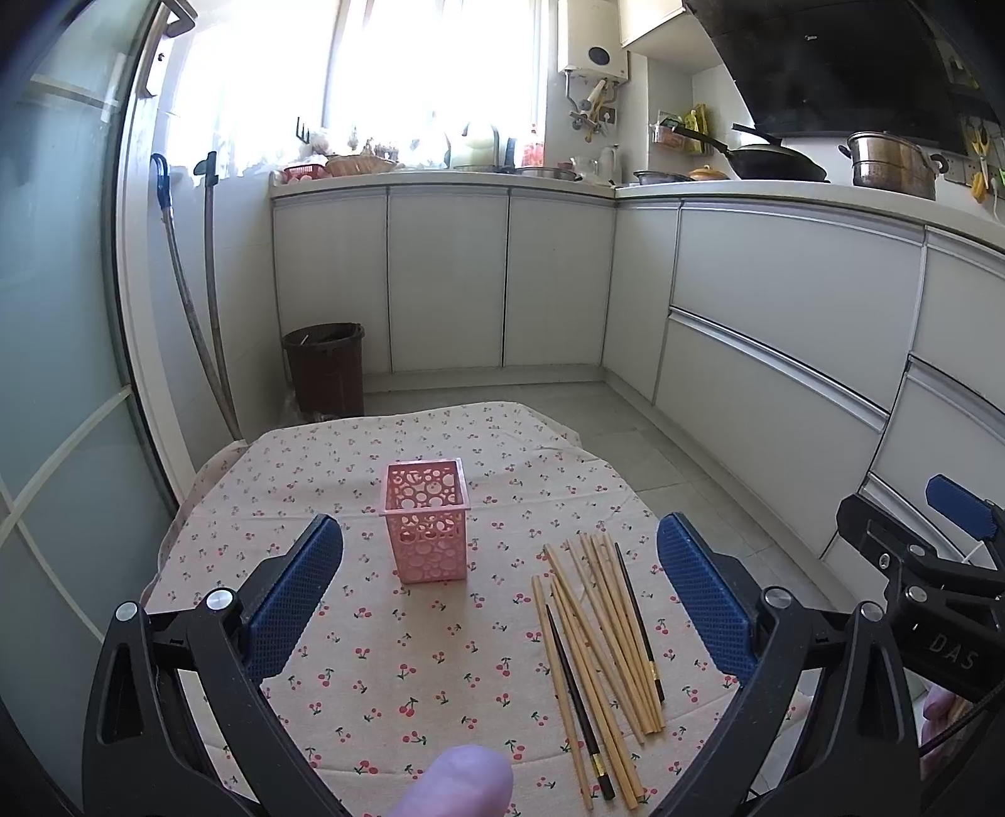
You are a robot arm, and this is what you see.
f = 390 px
For the pink basket at x=431, y=543, is its width over 5 centimeters?
Yes

Could you tell me how far apart the pink basket at x=431, y=543 and the wooden chopstick at x=549, y=633 really are? In cm, please.
Approx. 13.4 centimeters

distance the dark waste bin at x=326, y=352 and the cherry-print cloth at x=396, y=674
In cm, please.
Approx. 90.2 centimeters

What's the camera depth reading for the wooden chopstick at x=549, y=633? In cm, please.
Approx. 30.0 centimeters

